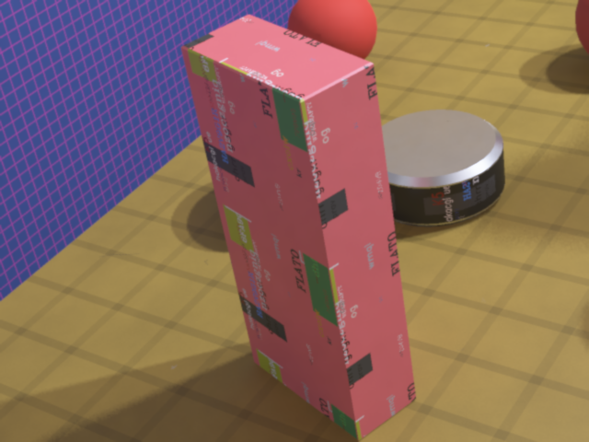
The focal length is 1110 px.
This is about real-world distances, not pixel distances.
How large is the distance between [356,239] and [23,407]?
22.0 centimetres

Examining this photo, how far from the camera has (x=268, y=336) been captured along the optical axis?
552mm

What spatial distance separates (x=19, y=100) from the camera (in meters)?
0.863

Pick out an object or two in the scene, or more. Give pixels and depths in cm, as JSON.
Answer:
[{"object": "can", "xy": [443, 167], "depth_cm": 64.3}]

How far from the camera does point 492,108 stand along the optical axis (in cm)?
75.9

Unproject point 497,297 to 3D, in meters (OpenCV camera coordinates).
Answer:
(0.108, 0.041, 0.595)

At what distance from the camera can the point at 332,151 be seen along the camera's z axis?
443mm

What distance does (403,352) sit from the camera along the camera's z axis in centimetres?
52.1

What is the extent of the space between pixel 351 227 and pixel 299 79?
0.226ft

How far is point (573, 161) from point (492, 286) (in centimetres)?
13.1

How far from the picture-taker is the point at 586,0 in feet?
2.461

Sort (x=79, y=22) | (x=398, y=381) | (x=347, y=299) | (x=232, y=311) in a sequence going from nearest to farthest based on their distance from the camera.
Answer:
1. (x=347, y=299)
2. (x=398, y=381)
3. (x=232, y=311)
4. (x=79, y=22)

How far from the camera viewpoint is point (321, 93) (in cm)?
42.8

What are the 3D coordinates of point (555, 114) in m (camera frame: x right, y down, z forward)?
(0.173, -0.071, 0.739)

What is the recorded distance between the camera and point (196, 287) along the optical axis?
644mm

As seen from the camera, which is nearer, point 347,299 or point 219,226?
point 347,299

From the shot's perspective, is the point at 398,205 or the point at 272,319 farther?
the point at 398,205

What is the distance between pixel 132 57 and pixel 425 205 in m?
0.404
